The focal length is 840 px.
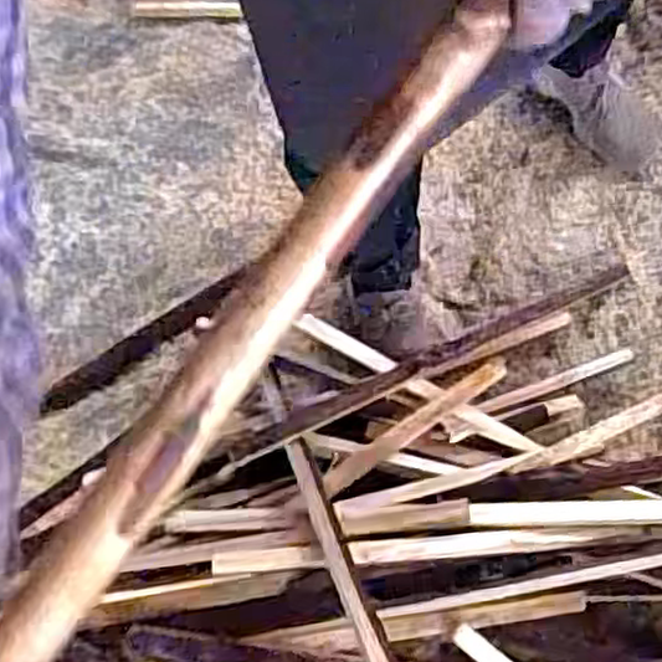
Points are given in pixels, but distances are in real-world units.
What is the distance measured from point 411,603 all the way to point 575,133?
59.9cm

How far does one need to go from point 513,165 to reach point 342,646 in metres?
0.58

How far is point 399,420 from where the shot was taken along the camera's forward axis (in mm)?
794

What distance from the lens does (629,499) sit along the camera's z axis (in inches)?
29.48

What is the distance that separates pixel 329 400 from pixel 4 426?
49.8 centimetres

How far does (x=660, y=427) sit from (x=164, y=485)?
645 mm

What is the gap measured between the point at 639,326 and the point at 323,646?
47.2 cm

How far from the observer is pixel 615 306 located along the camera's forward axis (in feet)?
2.99

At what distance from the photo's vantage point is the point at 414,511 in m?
0.72

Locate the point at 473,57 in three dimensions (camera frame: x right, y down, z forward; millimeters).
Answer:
(60, -113, 339)

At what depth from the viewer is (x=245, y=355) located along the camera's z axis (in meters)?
0.35

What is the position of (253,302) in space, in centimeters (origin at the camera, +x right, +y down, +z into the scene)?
(-2.8, -1.2, 35.3)

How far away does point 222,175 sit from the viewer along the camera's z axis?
3.381ft

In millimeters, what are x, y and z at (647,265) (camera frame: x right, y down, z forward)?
(368, -77, 929)

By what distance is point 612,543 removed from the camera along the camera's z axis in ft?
2.40

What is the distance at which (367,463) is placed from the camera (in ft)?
2.57

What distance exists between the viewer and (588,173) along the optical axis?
98.7 centimetres
